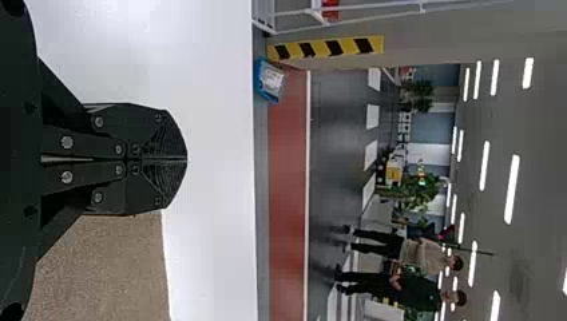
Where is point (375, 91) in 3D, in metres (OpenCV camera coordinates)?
(2.298, -1.703, 7.268)

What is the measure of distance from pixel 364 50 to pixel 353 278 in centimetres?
454.1

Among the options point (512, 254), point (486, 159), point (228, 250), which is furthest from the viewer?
point (486, 159)

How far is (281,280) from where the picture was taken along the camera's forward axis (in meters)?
2.678

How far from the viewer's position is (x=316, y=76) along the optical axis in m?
3.165

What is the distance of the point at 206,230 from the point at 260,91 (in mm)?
1680

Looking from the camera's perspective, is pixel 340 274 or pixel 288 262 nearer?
pixel 288 262

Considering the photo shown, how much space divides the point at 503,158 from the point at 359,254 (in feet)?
11.968

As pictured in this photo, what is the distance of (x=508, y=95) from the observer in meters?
5.811

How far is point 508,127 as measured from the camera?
5663 millimetres

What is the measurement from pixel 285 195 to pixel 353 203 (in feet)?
11.250

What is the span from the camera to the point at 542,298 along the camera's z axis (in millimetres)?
3842

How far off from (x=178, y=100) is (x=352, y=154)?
5176mm

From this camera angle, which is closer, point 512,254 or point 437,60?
point 437,60

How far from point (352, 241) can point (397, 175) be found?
3290 millimetres

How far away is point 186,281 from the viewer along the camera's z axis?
346 millimetres

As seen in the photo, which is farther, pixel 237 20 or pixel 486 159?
pixel 486 159

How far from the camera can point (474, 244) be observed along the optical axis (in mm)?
7858

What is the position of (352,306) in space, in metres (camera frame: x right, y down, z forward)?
(1.493, 3.209, 6.257)

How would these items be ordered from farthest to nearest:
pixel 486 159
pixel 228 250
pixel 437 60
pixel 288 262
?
1. pixel 486 159
2. pixel 288 262
3. pixel 437 60
4. pixel 228 250

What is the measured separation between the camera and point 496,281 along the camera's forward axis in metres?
5.674

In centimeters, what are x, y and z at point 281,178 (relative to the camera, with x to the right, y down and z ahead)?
(-1.9, 16.7, 251.9)

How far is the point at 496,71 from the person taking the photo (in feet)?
22.306
